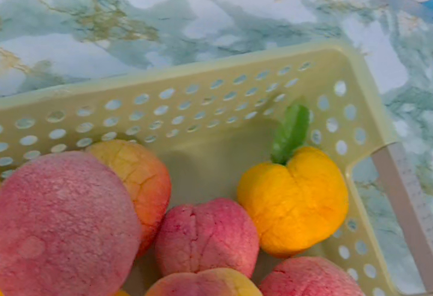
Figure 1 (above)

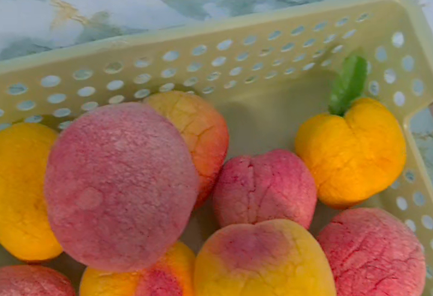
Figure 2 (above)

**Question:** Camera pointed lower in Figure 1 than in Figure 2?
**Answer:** No

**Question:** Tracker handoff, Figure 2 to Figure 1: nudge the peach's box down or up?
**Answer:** Down

